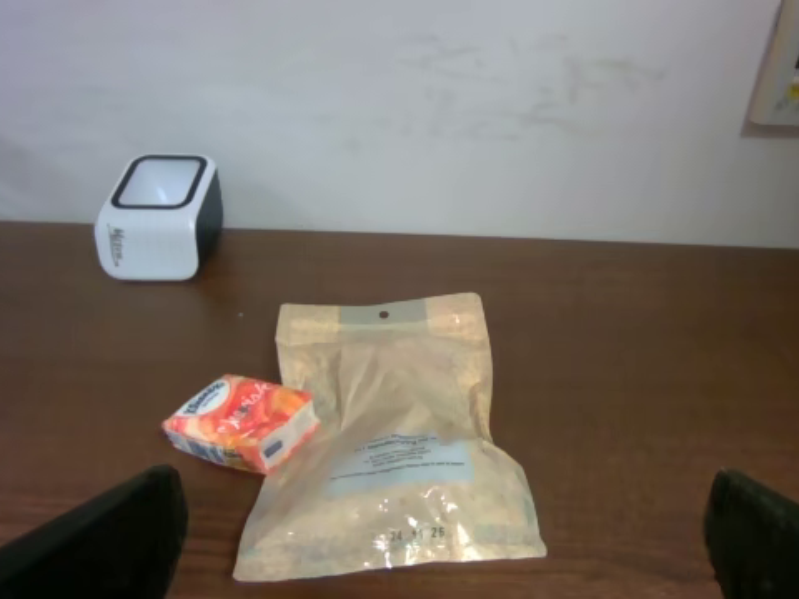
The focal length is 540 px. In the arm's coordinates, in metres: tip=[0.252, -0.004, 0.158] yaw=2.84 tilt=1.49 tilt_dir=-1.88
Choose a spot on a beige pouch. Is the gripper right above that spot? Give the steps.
Beige pouch: at (398, 493)
Spot straight below the gripper: below the image
Error right in the image ≈ -0.018 m
Error up in the image ≈ 0.118 m
Image right, in the arm's axes = (cos(yaw), sin(yaw)) = (cos(2.84), sin(2.84)) = (-0.955, 0.297)
Image up, in the arm's axes = (-sin(yaw), cos(yaw)) = (-0.297, -0.955)
Move = error right · image right + error up · image up = -0.018 · (-0.955, 0.297) + 0.118 · (-0.297, -0.955) = (-0.018, -0.118) m
Target = tip + move = (0.252, -0.004) + (-0.018, -0.118) = (0.234, -0.122) m
Length of the move = √((-0.018)² + (-0.118)²) = 0.119 m
Lined up (within 0.02 m)? 0.119 ≥ 0.02, so no
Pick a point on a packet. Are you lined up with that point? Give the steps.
Packet: at (245, 421)
Spot straight below the gripper: below the image
Error right in the image ≈ -0.107 m
Error up in the image ≈ 0.163 m
Image right, in the arm's axes = (cos(yaw), sin(yaw)) = (cos(2.84), sin(2.84)) = (-0.955, 0.297)
Image up, in the arm's axes = (-sin(yaw), cos(yaw)) = (-0.297, -0.955)
Move = error right · image right + error up · image up = -0.107 · (-0.955, 0.297) + 0.163 · (-0.297, -0.955) = (0.054, -0.187) m
Target = tip + move = (0.252, -0.004) + (0.054, -0.187) = (0.306, -0.191) m
Length of the move = √(0.054² + (-0.187)²) = 0.195 m
Lined up (within 0.02 m)? 0.195 ≥ 0.02, so no
